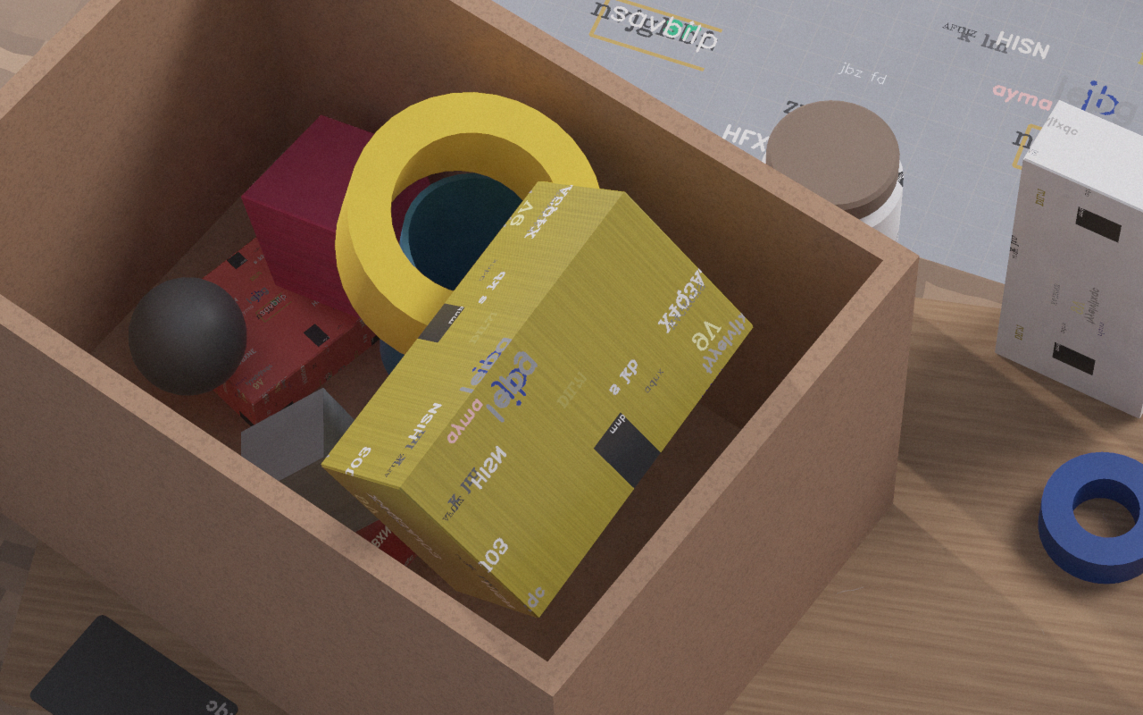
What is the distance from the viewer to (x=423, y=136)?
1.549 metres

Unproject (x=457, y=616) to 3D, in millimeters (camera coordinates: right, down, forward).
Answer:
(-46, 105, 1424)

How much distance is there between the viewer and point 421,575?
1.680 m

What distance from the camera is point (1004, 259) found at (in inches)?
102.63

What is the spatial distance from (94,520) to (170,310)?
11.0 centimetres

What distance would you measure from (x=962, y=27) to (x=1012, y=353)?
1024 millimetres

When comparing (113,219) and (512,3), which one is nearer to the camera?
(113,219)

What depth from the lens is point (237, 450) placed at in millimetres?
1718

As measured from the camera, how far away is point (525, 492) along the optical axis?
4.769 ft

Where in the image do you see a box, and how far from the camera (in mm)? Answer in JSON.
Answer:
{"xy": [538, 395], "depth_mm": 1452}

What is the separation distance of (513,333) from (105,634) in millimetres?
331

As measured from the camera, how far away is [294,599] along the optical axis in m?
1.520

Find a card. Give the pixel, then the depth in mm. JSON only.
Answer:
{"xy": [123, 679], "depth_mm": 1657}

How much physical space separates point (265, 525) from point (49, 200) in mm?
243

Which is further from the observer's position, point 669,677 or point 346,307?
point 346,307

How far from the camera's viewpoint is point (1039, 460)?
170.6 cm

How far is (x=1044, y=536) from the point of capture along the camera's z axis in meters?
1.675

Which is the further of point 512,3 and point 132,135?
point 512,3

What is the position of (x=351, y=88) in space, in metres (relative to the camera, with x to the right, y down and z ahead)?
(-0.108, -0.132, 1.717)
